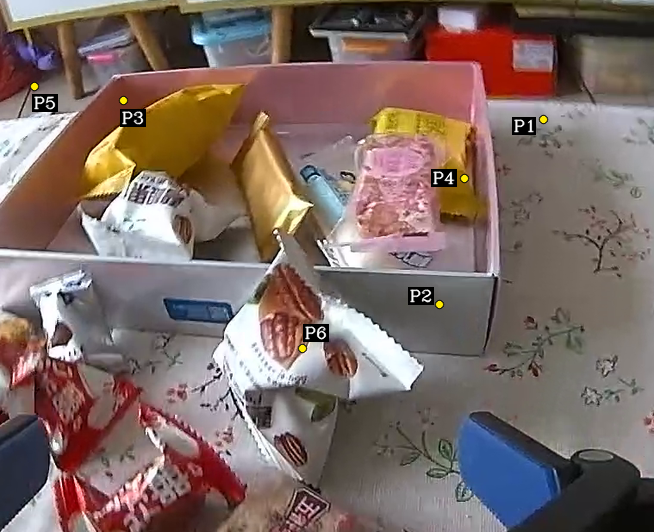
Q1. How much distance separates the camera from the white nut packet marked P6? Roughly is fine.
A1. 21 cm

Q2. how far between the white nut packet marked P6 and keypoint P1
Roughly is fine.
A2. 28 cm

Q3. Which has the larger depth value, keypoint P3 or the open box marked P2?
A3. keypoint P3

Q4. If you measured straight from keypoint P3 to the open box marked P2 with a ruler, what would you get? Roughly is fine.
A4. 28 cm

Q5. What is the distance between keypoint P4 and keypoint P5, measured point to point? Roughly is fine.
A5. 128 cm

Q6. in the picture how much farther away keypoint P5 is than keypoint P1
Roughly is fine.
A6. 91 cm

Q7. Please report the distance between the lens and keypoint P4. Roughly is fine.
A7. 33 cm

